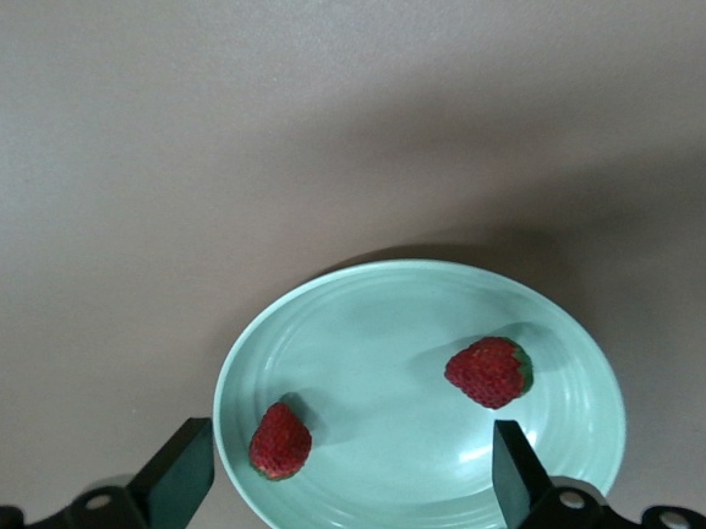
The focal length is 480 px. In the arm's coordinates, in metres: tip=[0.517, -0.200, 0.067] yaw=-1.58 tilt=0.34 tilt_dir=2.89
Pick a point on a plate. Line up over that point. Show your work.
Plate: pixel (357, 320)
Spot straight below the gripper: (374, 319)
Gap right in the image ≈ -0.009 m
Gap up in the image ≈ -0.001 m
Image right, in the arm's axes = (cos(yaw), sin(yaw)) = (cos(-1.58), sin(-1.58)) = (-0.009, -1.000)
Image up, in the arm's axes = (-sin(yaw), cos(yaw)) = (1.000, -0.009)
Move = gap right × image right + gap up × image up = -0.009 × (-0.009, -1.000) + (-0.001) × (1.000, -0.009) = (-0.001, 0.009) m
Target = tip + move = (0.517, -0.200) + (-0.001, 0.009) = (0.516, -0.191) m
Distance to move = √((-0.001)² + 0.009²) = 0.009 m
Lined up before moving (within 0.02 m)? 0.009 < 0.02, so yes
